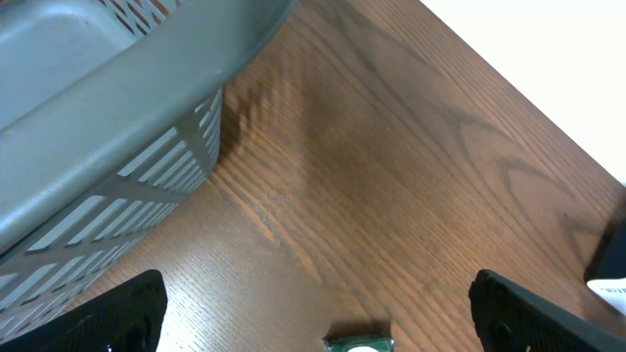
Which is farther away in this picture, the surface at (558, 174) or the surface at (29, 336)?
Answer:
The surface at (558, 174)
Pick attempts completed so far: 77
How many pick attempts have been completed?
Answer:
77 pick attempts
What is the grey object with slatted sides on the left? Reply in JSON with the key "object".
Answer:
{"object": "plastic basket"}
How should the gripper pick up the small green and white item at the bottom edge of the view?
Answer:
Move so the whole item is in view, then close the fingers gently on its sides.
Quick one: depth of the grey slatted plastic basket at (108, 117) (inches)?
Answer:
3.1 inches
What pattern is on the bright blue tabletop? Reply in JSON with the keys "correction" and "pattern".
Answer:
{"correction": "the tabletop is brown, not bright blue", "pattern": "wood grain"}
